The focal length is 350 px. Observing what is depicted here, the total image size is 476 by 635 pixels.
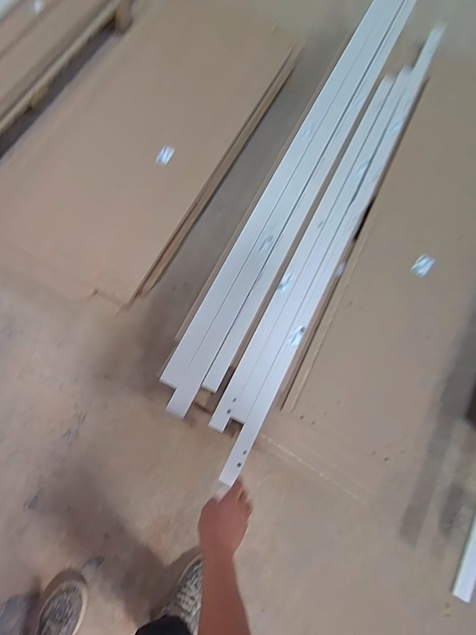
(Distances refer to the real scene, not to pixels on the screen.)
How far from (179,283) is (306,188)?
0.53 m

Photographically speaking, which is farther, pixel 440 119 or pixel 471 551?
pixel 440 119

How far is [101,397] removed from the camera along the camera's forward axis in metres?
1.11

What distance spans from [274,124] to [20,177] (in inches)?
40.28

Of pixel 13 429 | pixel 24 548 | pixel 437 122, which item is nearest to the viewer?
pixel 24 548

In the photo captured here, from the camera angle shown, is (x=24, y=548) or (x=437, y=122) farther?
(x=437, y=122)

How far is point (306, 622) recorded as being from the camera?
0.91 metres

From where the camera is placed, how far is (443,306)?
1.01 m

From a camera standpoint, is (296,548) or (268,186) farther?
(268,186)

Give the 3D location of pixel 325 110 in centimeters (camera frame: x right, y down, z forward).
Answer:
(29.7, -70.6, 121.9)

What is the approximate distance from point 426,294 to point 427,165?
1.491 ft

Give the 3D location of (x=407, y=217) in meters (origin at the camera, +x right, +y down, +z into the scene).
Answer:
(0.525, -0.310, 1.102)

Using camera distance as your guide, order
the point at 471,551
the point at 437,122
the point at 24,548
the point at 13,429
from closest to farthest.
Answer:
the point at 471,551
the point at 24,548
the point at 13,429
the point at 437,122

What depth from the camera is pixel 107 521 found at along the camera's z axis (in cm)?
99.1

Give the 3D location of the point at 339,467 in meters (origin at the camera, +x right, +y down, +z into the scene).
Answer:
(0.253, 0.377, 0.876)

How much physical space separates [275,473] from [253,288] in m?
0.54

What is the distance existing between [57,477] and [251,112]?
4.488 feet

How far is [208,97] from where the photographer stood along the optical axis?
128.7 cm

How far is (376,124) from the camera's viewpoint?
120.3 centimetres

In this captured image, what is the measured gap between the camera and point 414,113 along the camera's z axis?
3.968ft

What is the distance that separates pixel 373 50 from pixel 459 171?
0.58 metres

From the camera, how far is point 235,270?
102.0cm

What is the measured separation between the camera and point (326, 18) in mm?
1581
